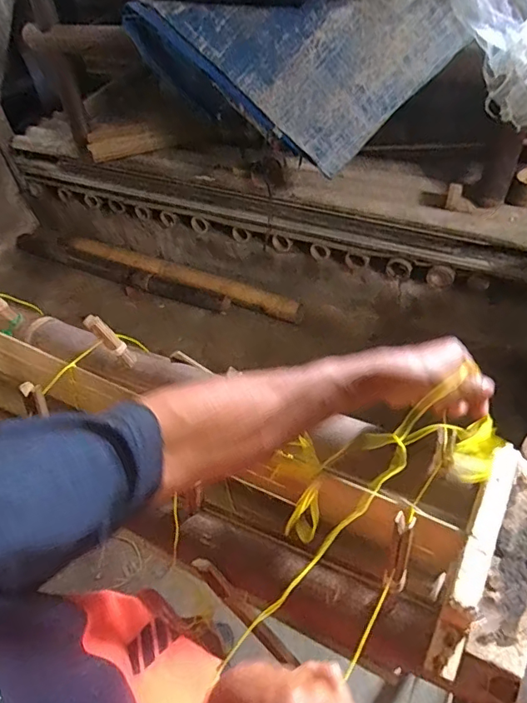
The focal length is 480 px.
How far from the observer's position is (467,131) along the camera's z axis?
1288 millimetres

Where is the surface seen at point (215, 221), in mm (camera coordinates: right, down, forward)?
(-166, -453, 1666)

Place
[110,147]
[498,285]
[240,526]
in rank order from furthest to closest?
[110,147] > [498,285] > [240,526]

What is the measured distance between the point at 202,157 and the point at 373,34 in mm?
689

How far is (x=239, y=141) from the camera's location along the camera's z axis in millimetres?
1591

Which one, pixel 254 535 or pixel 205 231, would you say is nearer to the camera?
pixel 254 535

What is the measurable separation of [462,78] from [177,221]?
3.347ft

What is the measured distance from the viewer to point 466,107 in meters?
1.237

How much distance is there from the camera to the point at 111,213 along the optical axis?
1.885 meters

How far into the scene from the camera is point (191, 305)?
69.81 inches

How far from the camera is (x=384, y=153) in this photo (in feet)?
4.558

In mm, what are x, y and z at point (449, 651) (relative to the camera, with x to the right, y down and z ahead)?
(123, 199, 313)

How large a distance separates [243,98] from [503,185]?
0.711 metres

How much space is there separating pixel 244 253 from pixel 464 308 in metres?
0.765

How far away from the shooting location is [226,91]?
1209 millimetres

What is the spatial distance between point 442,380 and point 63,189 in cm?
188.3

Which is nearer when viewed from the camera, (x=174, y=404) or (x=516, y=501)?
(x=174, y=404)

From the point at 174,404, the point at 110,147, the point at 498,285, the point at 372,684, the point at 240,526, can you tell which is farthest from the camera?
the point at 110,147

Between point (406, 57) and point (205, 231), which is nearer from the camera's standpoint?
point (406, 57)

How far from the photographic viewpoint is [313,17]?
1087 millimetres

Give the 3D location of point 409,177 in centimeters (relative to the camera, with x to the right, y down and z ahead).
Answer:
(43.5, -51.6, 141.1)

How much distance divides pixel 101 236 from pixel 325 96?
121.6cm

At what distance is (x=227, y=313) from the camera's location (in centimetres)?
176.6
